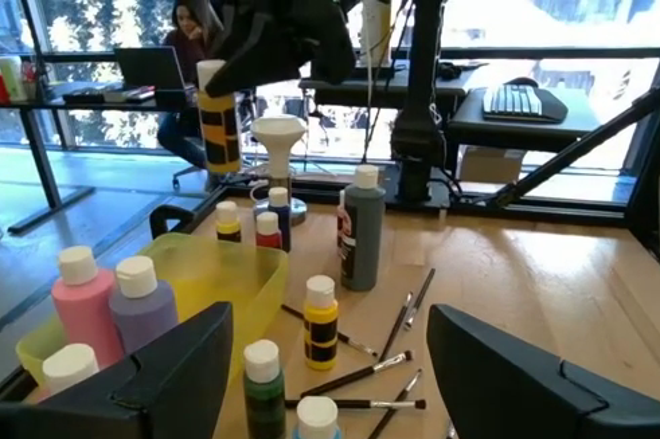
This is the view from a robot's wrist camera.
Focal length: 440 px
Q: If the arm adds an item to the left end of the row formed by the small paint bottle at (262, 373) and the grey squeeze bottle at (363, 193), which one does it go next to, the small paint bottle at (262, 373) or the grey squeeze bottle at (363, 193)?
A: The small paint bottle.
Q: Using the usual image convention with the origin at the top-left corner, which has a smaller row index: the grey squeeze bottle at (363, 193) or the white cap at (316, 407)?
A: The grey squeeze bottle.
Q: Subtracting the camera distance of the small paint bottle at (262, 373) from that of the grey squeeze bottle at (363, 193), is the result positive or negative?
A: Positive.
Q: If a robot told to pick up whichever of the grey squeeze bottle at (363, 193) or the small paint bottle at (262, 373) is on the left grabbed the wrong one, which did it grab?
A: The grey squeeze bottle.
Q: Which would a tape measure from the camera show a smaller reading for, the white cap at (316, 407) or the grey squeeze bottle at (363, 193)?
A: The white cap.
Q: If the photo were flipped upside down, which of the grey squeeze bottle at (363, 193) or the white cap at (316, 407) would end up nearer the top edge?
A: The white cap.
